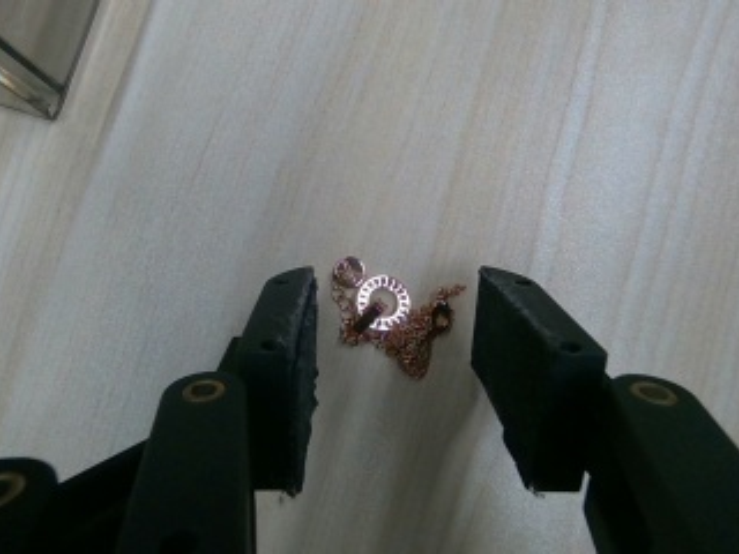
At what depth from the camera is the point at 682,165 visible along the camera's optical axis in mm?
120

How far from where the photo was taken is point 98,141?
117mm

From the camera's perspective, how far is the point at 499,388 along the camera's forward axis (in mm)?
86

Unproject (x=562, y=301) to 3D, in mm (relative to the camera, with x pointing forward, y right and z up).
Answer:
(117, 44, -6)

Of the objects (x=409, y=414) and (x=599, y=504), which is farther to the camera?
(x=409, y=414)

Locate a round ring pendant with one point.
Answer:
[386, 312]

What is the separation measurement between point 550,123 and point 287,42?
6.6cm

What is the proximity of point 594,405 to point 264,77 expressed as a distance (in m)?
0.099

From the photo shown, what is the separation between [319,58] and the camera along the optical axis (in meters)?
0.120

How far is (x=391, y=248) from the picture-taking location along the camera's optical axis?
11.7 centimetres

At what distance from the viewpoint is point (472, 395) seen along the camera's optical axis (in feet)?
0.377

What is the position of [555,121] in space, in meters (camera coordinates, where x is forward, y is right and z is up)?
(0.120, 0.044, 0.037)

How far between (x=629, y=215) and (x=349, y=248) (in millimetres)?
66

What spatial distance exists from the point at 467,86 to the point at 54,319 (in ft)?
0.366

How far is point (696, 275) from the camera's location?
0.118m

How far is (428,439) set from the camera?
0.374ft

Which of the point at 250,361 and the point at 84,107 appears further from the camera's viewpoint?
the point at 84,107
